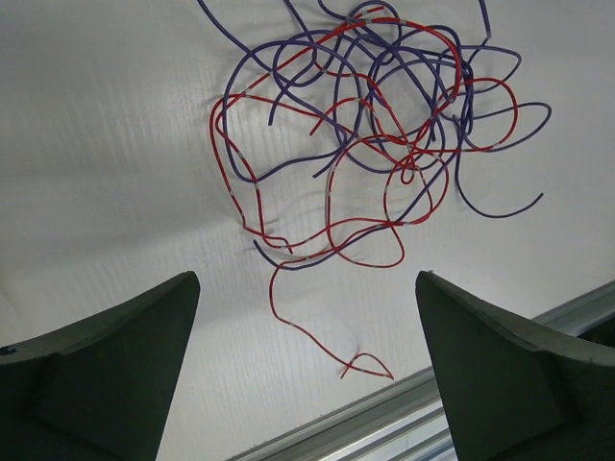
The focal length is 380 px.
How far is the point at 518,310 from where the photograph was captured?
13.08 inches

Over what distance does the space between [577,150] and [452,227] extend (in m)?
0.13

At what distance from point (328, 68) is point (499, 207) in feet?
0.56

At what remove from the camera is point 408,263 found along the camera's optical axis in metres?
0.26

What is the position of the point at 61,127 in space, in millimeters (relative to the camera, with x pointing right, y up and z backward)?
(-107, 47, -161)

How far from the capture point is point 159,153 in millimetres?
179

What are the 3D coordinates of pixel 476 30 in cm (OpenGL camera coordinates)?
(10.2, 12.6, -22.9)

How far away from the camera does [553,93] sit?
0.27 meters

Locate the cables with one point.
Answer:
(375, 144)

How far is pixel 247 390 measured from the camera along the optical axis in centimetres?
24.0

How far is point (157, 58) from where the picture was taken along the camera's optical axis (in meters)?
0.17

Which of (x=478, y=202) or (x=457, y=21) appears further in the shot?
(x=478, y=202)

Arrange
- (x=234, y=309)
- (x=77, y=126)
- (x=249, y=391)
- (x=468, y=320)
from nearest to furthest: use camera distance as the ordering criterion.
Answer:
(x=468, y=320), (x=77, y=126), (x=234, y=309), (x=249, y=391)

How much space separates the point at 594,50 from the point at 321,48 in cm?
23.1

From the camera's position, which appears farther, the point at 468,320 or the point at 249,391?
the point at 249,391

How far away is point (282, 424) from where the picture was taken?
0.26 m

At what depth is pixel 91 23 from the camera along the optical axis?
154 mm

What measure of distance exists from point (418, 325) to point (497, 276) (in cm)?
8.1
